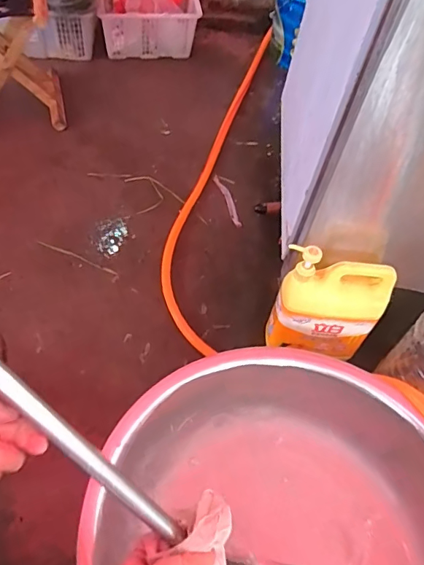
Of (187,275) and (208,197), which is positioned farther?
(208,197)

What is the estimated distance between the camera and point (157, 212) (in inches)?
47.49

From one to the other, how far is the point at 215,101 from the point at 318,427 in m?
1.160

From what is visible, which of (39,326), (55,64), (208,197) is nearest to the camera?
(39,326)

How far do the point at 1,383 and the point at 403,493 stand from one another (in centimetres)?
58.5

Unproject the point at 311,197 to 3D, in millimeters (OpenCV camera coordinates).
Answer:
(160, -137, 779)

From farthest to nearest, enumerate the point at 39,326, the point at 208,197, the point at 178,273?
the point at 208,197
the point at 178,273
the point at 39,326

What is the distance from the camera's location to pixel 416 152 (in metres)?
0.680

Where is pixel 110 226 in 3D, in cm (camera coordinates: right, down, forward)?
(-25.4, -13.6, 114.0)

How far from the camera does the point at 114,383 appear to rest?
89.6 centimetres

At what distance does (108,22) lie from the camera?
1.584 meters

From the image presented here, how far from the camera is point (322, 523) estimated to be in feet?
2.132

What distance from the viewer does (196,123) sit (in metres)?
1.479

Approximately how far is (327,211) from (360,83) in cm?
19.9

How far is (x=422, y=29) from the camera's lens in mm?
551

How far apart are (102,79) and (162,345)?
42.63 inches

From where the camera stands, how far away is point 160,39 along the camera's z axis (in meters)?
1.644

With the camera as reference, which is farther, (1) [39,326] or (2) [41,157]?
(2) [41,157]

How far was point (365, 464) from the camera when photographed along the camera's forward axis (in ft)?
2.273

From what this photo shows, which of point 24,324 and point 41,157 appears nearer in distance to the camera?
point 24,324

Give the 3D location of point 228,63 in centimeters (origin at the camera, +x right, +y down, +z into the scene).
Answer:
(5.0, -76.4, 169.0)

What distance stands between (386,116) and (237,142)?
33.19 inches

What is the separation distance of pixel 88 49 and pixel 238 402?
146.6 centimetres
